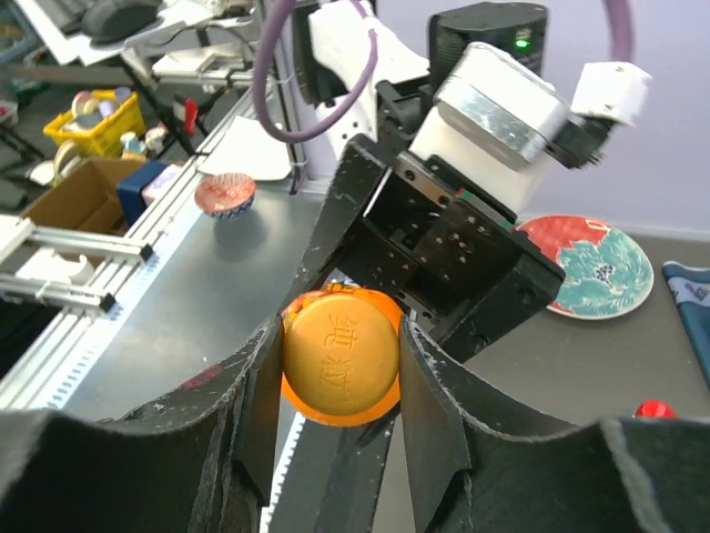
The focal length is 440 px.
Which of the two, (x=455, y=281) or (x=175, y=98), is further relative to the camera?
(x=175, y=98)

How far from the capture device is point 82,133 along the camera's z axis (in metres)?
2.325

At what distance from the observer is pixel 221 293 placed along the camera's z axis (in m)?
0.737

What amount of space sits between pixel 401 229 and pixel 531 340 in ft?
1.554

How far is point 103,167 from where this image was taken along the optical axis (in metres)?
1.650

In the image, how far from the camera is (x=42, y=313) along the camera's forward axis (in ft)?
2.569

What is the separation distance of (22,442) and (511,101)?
15.3 centimetres

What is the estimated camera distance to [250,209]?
34.57 inches

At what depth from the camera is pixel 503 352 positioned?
615mm

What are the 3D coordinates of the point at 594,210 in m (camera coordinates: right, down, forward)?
(0.444, -0.111, 0.801)

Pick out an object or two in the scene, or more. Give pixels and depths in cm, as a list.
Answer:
- orange cap (341, 350): 13.8 cm

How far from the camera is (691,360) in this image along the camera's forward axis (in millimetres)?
580

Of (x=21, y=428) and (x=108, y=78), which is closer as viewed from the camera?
(x=21, y=428)

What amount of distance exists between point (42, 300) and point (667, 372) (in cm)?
97.6

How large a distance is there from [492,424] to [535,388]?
0.570 metres

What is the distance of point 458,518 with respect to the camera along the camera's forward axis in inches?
2.66

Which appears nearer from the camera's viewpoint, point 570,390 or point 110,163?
point 570,390

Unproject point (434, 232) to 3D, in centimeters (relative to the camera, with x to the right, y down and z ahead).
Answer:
(3.8, -1.8, 20.7)
